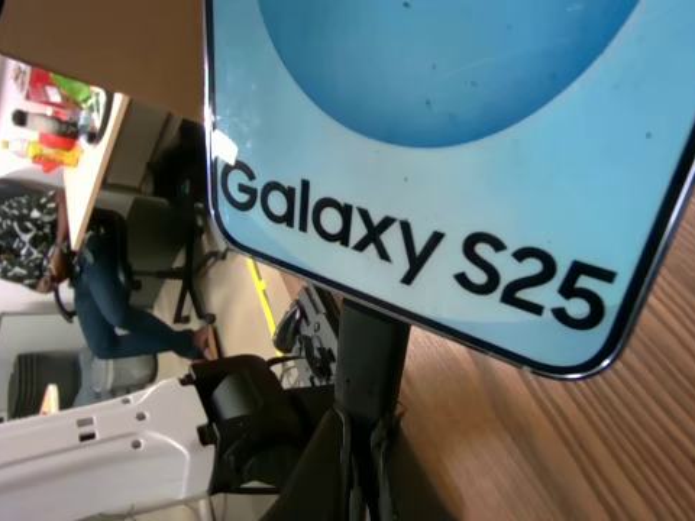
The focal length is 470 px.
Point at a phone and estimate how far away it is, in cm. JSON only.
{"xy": [459, 142], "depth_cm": 5.8}
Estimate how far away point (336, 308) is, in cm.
46.8
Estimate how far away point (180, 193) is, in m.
2.184
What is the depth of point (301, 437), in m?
0.330
